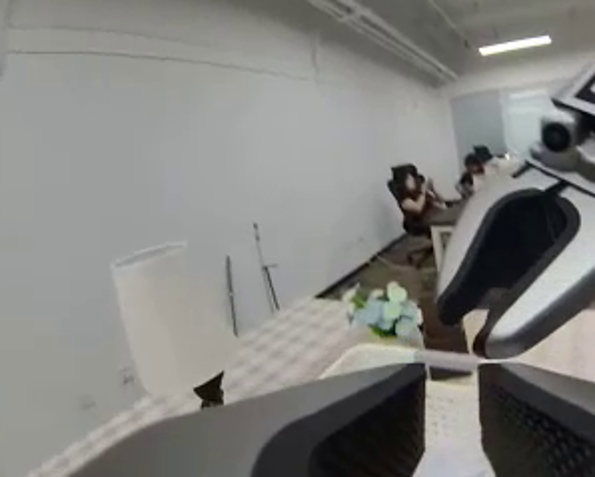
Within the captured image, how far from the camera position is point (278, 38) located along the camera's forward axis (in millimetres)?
2461

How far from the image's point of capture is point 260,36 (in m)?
2.34

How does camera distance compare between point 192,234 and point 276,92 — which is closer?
point 192,234

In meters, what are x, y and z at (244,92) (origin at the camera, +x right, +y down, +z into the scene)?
(-0.454, -1.063, 2.290)

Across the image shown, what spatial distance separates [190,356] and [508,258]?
385mm

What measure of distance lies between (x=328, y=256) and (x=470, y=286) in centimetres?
279.0

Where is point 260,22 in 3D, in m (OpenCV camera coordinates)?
(-0.441, -1.716, 2.317)

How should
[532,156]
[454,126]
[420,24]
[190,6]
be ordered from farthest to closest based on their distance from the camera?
[454,126] > [420,24] > [190,6] > [532,156]

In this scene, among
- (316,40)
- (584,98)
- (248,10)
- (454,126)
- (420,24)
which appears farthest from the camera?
(454,126)

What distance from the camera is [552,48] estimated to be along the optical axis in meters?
3.26

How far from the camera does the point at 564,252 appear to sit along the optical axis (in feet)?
0.34

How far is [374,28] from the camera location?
2.73m

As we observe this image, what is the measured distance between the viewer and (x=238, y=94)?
2262 millimetres

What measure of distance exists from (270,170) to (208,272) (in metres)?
0.89

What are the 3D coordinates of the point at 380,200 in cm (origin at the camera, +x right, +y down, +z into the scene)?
(95.3, -45.4, 353.5)

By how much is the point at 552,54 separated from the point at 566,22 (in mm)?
644

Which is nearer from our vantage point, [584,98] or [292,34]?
[584,98]

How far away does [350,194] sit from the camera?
3.17m

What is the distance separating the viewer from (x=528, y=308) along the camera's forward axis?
105 millimetres

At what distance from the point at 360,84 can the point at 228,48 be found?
168.6 cm

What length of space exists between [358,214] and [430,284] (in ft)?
3.83

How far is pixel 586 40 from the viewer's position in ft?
9.15

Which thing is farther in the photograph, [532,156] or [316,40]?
[316,40]
